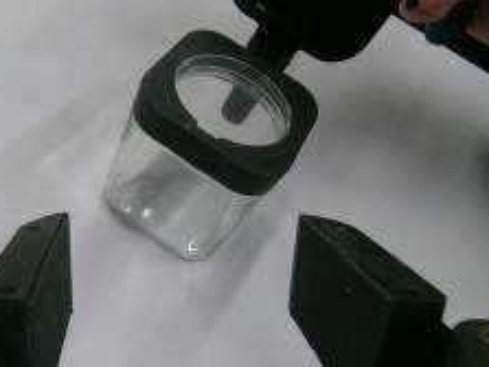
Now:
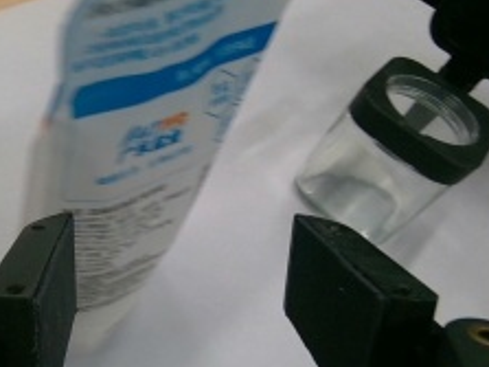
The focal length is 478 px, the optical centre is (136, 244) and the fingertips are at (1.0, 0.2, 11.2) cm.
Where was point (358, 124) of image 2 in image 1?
[146, 131]
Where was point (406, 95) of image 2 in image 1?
[216, 77]
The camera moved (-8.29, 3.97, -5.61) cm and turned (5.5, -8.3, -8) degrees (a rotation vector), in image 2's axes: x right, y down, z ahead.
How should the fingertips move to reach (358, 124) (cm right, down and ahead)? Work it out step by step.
Same point in image 1: (146, 131)
Lens distortion: small
With the camera's turn undone = (146, 131) rotated by (-5.5, 8.3, 8) degrees = (228, 184)
Parallax in x = 228 − 358 = -130 px
Pixels from centre = 228 − 136 = 92 px
Depth = (focal length × move right − pixels from centre × move ahead) / parallax = (478 × (-8.29) − 92 × (-5.61)) / (-130) = (-3962.62 − (-516.12)) / (-130) = -3446.5 / (-130) = 26.5 cm
Right of the camera = (x − centre x) × depth / focal length = (358 − 136) × 26.5 / 478 = 12.3 cm
Down from the camera = (y − centre y) × depth / focal length = (124 − 244) × 26.5 / 478 = -6.7 cm
Offset = (right, down, depth) − fingertips = (12.3, -6.7, 26.5) − (1.0, 0.2, 11.2) = (11.3, -6.9, 15.3) cm
Would the fingertips close on that exact spot? no
